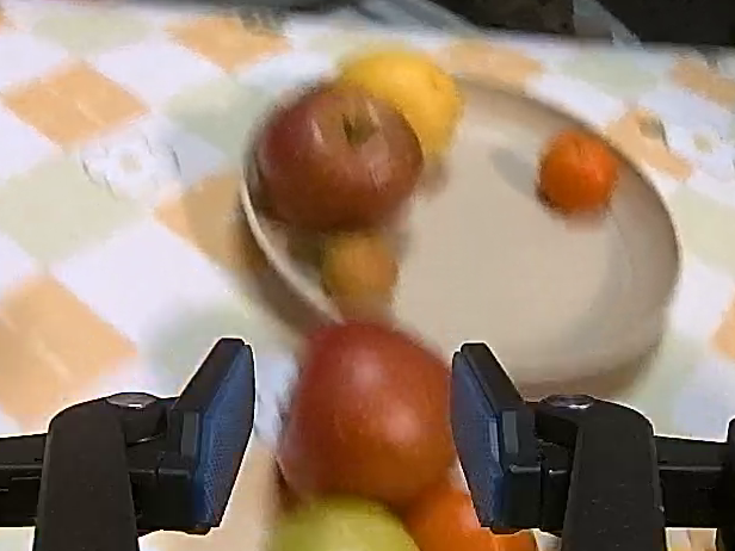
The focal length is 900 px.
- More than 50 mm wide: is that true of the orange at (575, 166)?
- No
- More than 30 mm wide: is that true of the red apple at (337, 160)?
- Yes
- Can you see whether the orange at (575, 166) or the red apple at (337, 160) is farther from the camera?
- The orange
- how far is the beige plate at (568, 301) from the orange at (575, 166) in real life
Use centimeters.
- Around 6.8 cm
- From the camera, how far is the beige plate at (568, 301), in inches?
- Around 14.7 in
